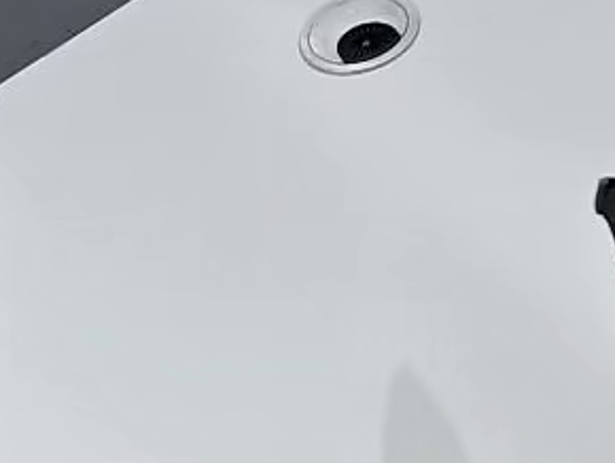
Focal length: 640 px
the depth at the spot at pixel 253,262? (in cm) Round it.
27 cm
Please report the distance between the lens and the spot at pixel 297,158. (in cm) Round it.
30 cm
Range to the spot at pixel 541,461? (in cm) Round it.
19 cm
quick check: the spot at pixel 251,194 or the spot at pixel 372,389 closer to cam?
The spot at pixel 372,389
What's the camera depth reading for the spot at pixel 546,43? (in cm) Round it.
29 cm
Depth estimate for the spot at pixel 219,132, please. (in cm) Round it.
32 cm
